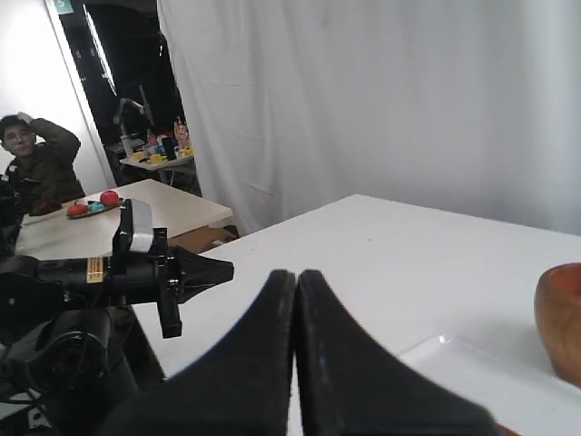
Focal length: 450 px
### what is distance between point [398, 104] and the white curtain seen at [381, 91]
6.6 centimetres

### Depth estimate for point [573, 317], please.
43.4 centimetres

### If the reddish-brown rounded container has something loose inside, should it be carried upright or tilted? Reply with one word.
Upright

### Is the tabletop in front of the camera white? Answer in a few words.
Yes, it is white.

### At what distance from the camera does point [398, 104] appear?
117.2 centimetres

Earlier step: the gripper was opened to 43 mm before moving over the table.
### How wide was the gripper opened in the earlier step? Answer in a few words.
43 mm

### What's the camera's distance to the white curtain seen at [381, 91]?
120.9 centimetres

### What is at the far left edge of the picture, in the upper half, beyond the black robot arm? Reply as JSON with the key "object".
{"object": "person"}

